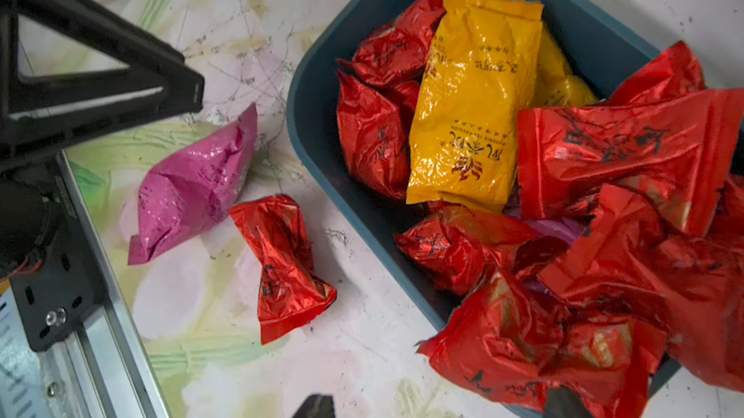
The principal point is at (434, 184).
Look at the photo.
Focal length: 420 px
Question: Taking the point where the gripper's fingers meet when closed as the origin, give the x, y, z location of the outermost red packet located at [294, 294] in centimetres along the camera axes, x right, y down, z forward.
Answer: -9.3, 2.1, 17.9

